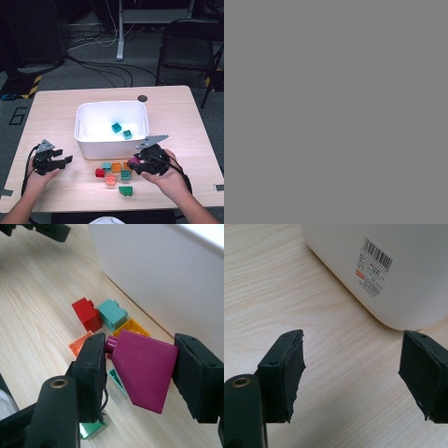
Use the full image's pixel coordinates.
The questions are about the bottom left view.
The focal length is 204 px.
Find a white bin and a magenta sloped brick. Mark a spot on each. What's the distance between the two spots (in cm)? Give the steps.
White bin: pixel (223, 294), depth ≈ 12.6 cm
Magenta sloped brick: pixel (144, 366), depth ≈ 9.1 cm
Difference in the image plane ≈ 6.7 cm
Depth difference = 12.6 - 9.1 = 3.5 cm
Total distance = √(difference in the image plane² + depth difference²) = √(6.7² + 3.5²) = 7.6 cm
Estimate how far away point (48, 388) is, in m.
0.065
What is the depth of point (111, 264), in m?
0.241
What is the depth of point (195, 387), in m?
0.077
